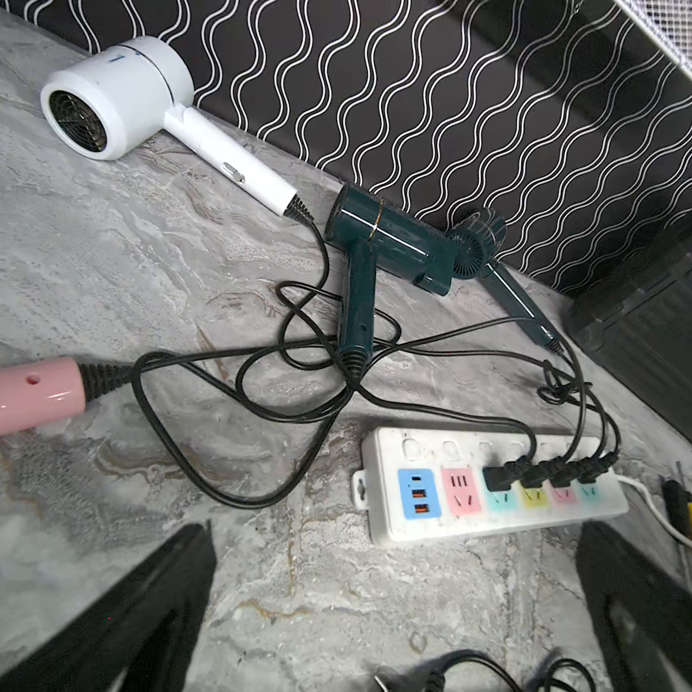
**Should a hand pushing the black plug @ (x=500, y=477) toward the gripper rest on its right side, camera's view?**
yes

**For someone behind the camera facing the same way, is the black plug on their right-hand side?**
yes

